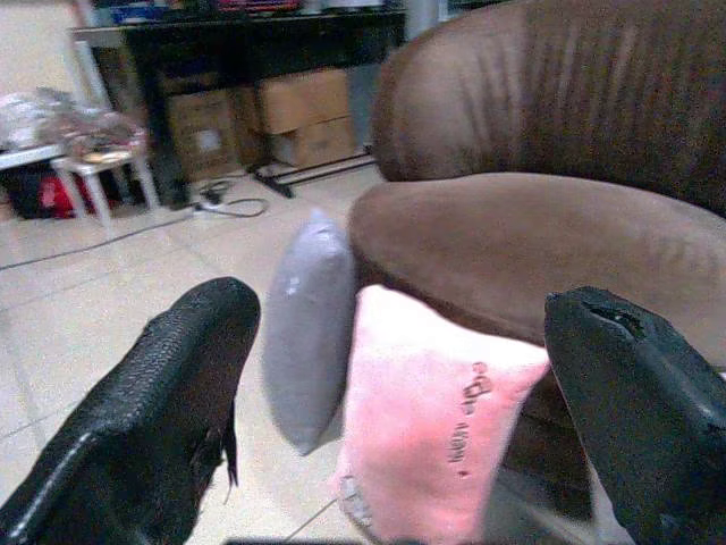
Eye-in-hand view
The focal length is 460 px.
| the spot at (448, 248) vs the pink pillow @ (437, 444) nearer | pink pillow @ (437, 444) |
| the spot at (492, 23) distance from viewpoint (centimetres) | 96.7 |
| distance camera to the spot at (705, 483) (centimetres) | 6.0 |
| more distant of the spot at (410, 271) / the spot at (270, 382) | spot at (270, 382) |
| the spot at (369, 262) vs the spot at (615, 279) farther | spot at (369, 262) |
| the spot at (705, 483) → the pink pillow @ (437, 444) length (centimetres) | 54.1 |
